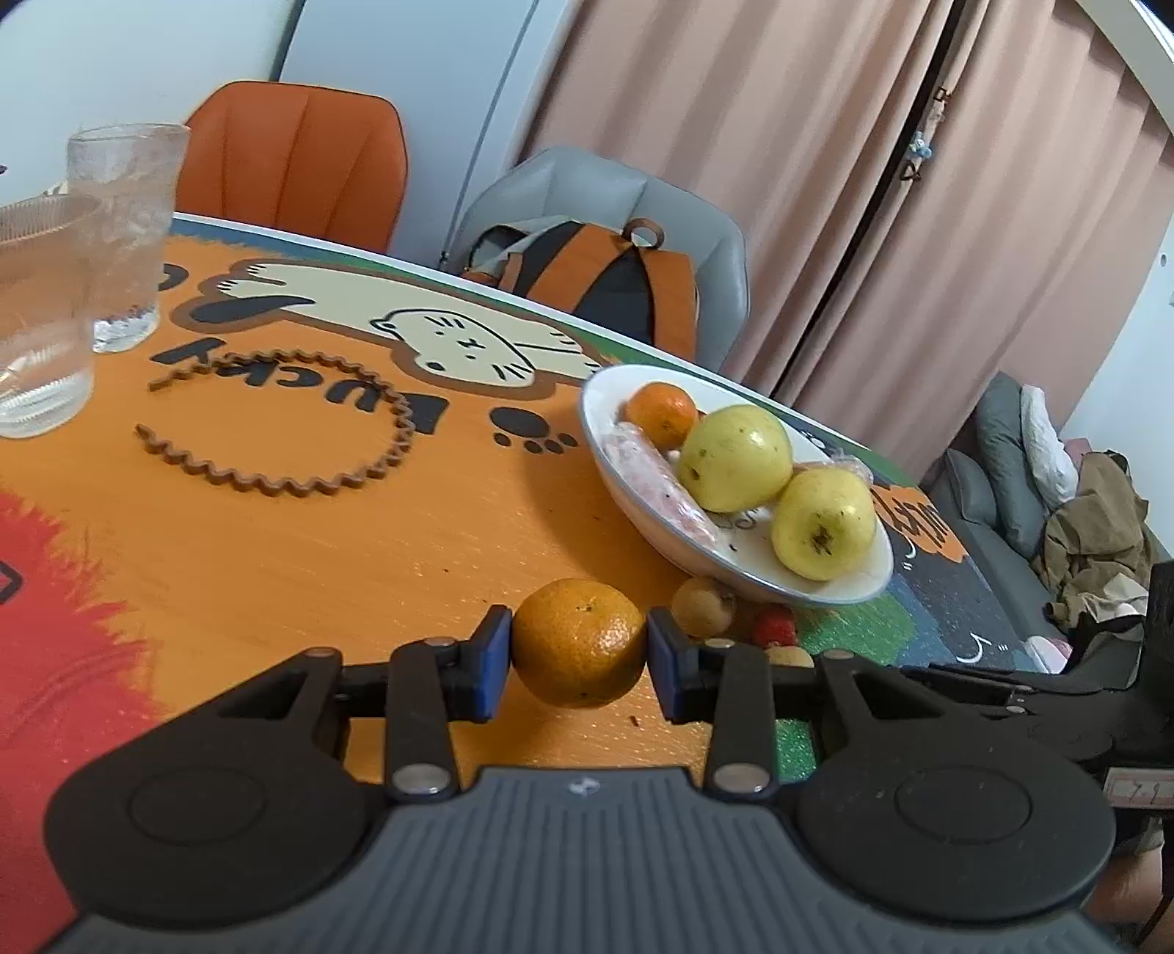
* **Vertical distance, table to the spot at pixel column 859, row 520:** 5.9 cm
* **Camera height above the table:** 15.9 cm
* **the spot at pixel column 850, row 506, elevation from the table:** 6.2 cm
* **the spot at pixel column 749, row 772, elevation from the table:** 10.6 cm
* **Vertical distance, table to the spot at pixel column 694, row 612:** 1.7 cm
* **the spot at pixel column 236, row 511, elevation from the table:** 0.0 cm
